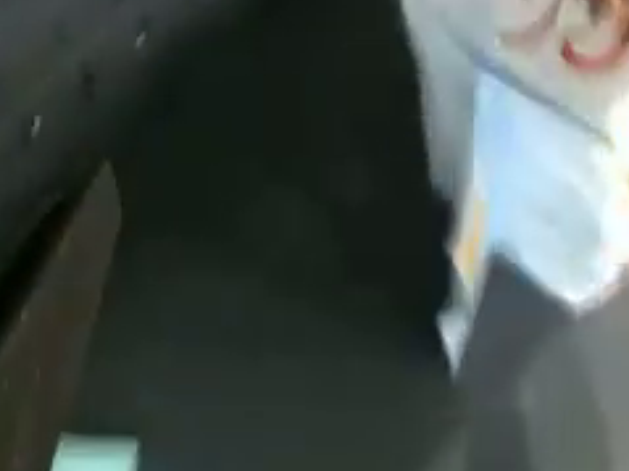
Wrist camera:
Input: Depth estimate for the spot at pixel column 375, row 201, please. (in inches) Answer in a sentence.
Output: The estimated depth of the spot at pixel column 375, row 201 from the camera is 12.4 inches.
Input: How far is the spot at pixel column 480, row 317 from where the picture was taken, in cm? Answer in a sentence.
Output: The distance between the lens and the spot at pixel column 480, row 317 is 28.9 centimeters.
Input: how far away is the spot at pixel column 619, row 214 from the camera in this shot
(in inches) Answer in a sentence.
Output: The estimated depth of the spot at pixel column 619, row 214 from the camera is 8.0 inches.
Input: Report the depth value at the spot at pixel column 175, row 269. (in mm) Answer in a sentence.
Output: The camera is separated from the spot at pixel column 175, row 269 by 326 millimeters.
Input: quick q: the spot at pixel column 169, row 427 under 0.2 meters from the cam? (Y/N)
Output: N.
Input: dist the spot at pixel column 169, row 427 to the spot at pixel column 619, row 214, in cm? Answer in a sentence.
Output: The estimated distance from the spot at pixel column 619, row 214 to the spot at pixel column 169, row 427 is 17.4 centimeters.
